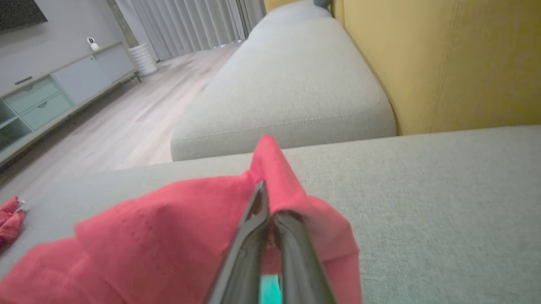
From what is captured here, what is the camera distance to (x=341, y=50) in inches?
28.70

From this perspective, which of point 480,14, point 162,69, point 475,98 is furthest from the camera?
point 162,69

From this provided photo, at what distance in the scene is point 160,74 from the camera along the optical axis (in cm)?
294.3

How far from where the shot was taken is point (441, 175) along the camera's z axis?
0.749ft

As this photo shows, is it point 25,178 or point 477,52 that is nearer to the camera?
point 477,52

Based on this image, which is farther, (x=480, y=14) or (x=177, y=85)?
(x=177, y=85)

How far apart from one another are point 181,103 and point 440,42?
5.845ft

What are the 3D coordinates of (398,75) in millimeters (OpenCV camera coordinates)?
(266, -158, 463)

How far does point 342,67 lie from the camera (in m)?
0.610

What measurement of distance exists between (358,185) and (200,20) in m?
3.876

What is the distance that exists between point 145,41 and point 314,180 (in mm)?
4176

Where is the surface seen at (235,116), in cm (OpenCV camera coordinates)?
(-8.3, -8.4, 53.3)

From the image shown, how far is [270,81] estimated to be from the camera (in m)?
0.609

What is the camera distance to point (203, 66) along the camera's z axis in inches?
105.52

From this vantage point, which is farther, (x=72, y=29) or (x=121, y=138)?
(x=72, y=29)

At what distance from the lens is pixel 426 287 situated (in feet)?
0.483

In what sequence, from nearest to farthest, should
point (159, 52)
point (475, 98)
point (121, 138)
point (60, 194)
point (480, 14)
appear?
point (480, 14)
point (475, 98)
point (60, 194)
point (121, 138)
point (159, 52)

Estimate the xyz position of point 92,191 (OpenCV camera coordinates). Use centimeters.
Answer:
(-32.0, 7.1, 38.0)

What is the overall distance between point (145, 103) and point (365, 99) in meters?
2.135

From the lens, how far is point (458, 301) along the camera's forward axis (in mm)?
136

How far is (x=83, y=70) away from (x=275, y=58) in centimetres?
230.8

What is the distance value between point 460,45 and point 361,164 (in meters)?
0.234

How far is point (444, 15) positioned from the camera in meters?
0.311
